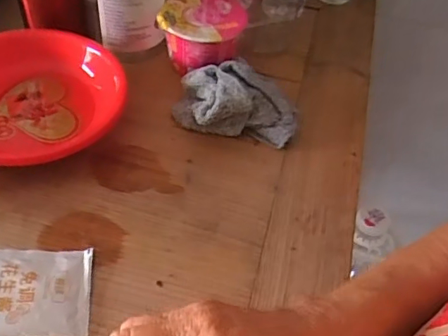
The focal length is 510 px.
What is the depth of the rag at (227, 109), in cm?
54.7
